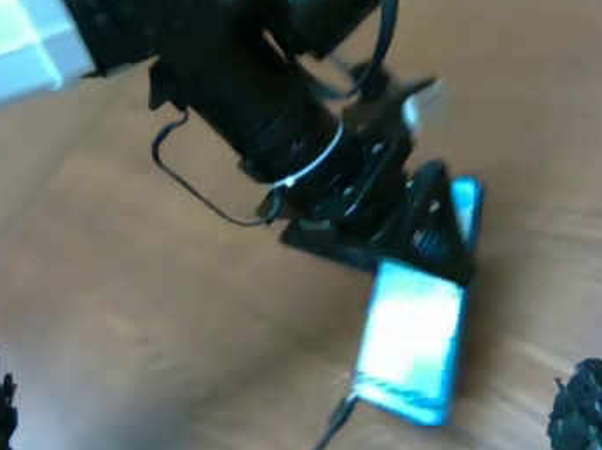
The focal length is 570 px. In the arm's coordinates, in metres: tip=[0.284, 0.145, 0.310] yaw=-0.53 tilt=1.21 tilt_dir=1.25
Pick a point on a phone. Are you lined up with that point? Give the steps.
Phone: at (403, 379)
Where the gripper would land, going straight down: below the image
Offset right in the image ≈ -0.063 m
Offset up in the image ≈ 0.102 m
Image right, in the arm's axes = (cos(yaw), sin(yaw)) = (cos(-0.53), sin(-0.53)) = (0.863, -0.506)
Image up, in the arm's axes = (-sin(yaw), cos(yaw)) = (0.506, 0.863)
Move = offset right × image right + offset up × image up = -0.063 × (0.863, -0.506) + 0.102 × (0.506, 0.863) = (-0.003, 0.120) m
Target = tip + move = (0.284, 0.145) + (-0.003, 0.120) = (0.281, 0.265) m
Length of the move = √((-0.003)² + 0.120²) = 0.120 m
Lined up (within 0.02 m)? 0.120 ≥ 0.02, so no
